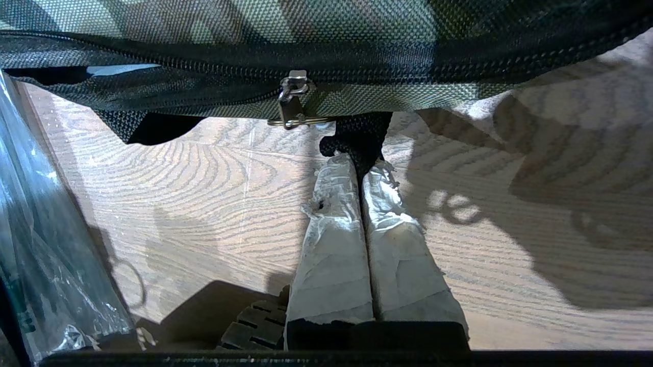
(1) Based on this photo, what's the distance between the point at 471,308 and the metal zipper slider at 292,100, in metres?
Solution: 0.271 m
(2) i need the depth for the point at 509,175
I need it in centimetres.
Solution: 24.3 cm
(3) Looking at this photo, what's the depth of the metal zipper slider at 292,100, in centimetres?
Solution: 11.2 cm
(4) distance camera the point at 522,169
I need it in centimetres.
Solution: 23.9 cm
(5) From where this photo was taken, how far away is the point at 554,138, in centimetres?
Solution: 22.3 cm
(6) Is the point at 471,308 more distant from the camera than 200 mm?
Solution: Yes
